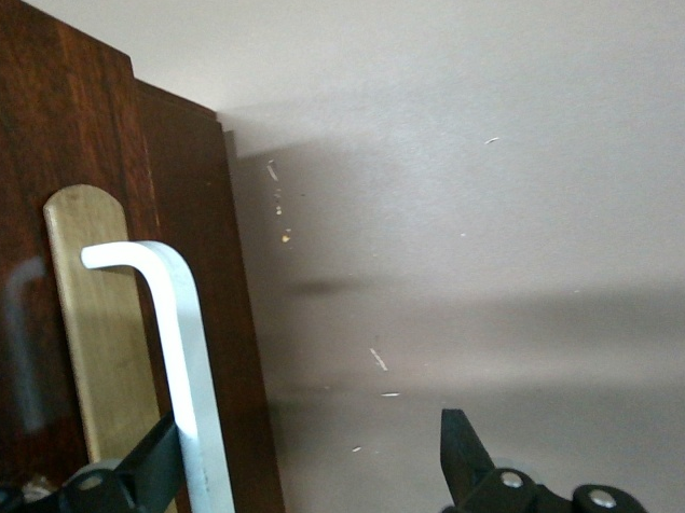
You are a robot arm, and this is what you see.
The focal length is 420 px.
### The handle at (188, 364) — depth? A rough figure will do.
Approximately 5 inches.

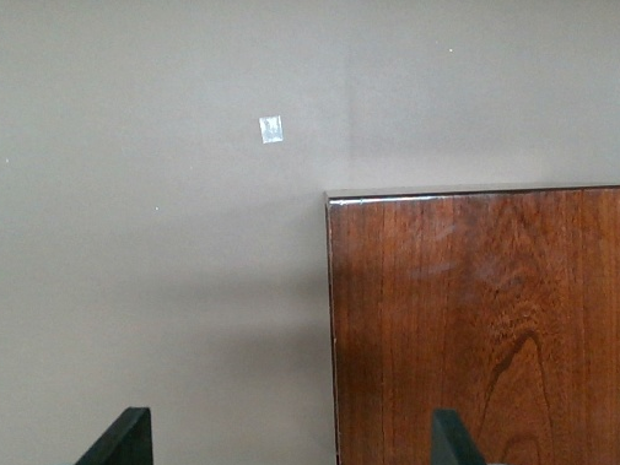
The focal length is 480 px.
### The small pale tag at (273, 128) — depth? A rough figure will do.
Approximately 22 inches.

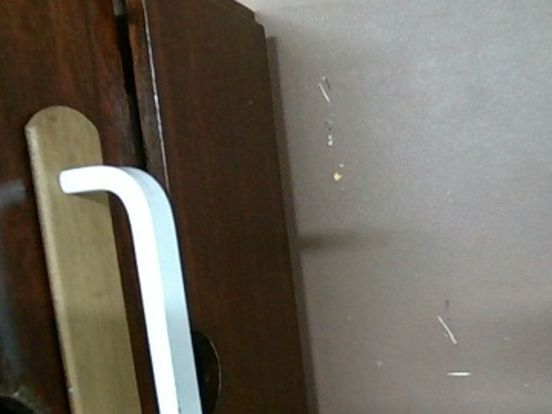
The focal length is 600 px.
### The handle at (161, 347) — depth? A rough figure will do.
Approximately 7 inches.

